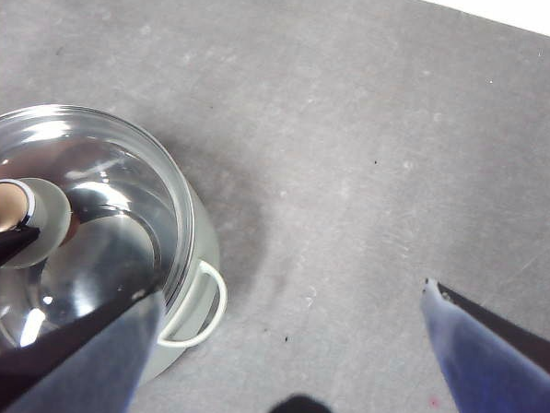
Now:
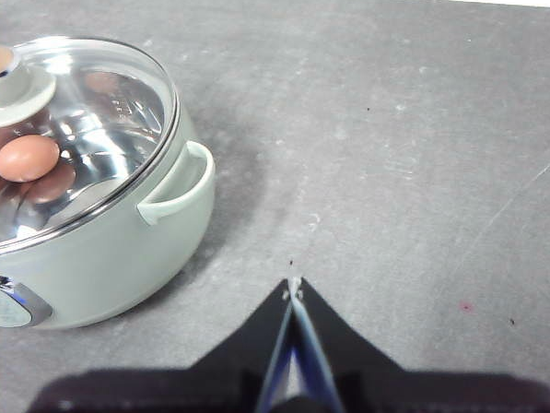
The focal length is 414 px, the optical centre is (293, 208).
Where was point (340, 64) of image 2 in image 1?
[353, 95]
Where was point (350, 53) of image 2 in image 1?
[365, 82]
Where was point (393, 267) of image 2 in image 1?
[378, 355]
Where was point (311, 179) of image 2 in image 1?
[312, 244]
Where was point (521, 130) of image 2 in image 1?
[519, 212]
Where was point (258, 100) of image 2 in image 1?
[264, 134]
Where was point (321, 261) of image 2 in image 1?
[314, 340]
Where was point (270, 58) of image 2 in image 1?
[280, 75]
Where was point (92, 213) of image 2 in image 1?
hidden
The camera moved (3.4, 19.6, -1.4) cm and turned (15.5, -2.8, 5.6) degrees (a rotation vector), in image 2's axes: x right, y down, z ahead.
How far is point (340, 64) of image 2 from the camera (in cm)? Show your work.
Match in image 1: (353, 95)
Lens distortion: small
Without the rotation = (353, 95) rotated by (-15.5, 2.8, -5.6) degrees = (366, 203)
Disparity in y = 203 - 64 = 139 px
Pixels from centre = 203 - 208 = -5 px
Depth = (focal length · move down - pixels from centre · move ahead) / disparity = (414 · 19.6 - (-5) · (-1.4)) / 139 = (8114.4 - 7) / 139 = 8107.4 / 139 = 58.3 cm
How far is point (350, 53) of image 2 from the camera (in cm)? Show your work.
Match in image 1: (365, 82)
Lens distortion: small
Without the rotation = (365, 82) rotated by (-15.5, 2.8, -5.6) degrees = (375, 190)
Disparity in y = 190 - 53 = 137 px
Pixels from centre = 190 - 208 = -18 px
Depth = (focal length · move down - pixels from centre · move ahead) / disparity = (414 · 19.6 - (-18) · (-1.4)) / 137 = (8114.4 - 25.2) / 137 = 8089.2 / 137 = 59.0 cm
